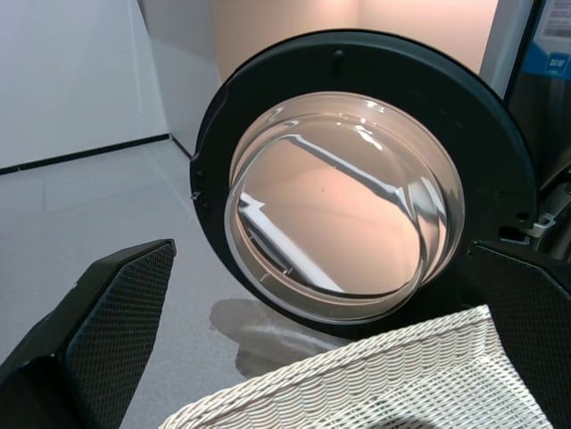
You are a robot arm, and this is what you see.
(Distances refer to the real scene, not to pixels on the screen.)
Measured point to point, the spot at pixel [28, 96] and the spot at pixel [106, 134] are 12 inches apart.
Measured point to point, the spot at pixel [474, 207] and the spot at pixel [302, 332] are 21 inches apart.
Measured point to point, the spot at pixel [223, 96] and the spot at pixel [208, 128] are 2 inches apart.
